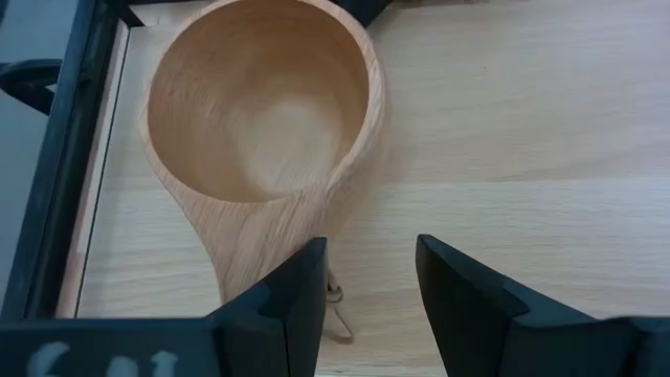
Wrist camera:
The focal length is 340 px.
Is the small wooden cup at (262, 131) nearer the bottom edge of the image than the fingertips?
No.

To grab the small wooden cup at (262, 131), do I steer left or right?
The small wooden cup at (262, 131)? left.

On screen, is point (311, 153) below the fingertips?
No.

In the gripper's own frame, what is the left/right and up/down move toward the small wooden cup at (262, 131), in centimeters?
Aligning the claw with the small wooden cup at (262, 131) in the end effector's frame takes 4.9 cm left and 2.5 cm up.

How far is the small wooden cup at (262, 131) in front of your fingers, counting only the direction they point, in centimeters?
The small wooden cup at (262, 131) is 7.7 cm ahead.

